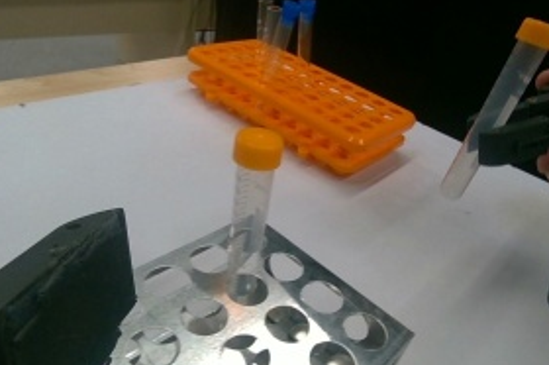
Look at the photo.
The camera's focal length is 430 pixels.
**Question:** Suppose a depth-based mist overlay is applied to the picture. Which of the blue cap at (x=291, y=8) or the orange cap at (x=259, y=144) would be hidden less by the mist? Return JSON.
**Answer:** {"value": "the orange cap"}

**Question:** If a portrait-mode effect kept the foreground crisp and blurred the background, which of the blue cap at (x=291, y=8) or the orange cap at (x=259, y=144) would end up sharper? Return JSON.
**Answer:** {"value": "the orange cap"}

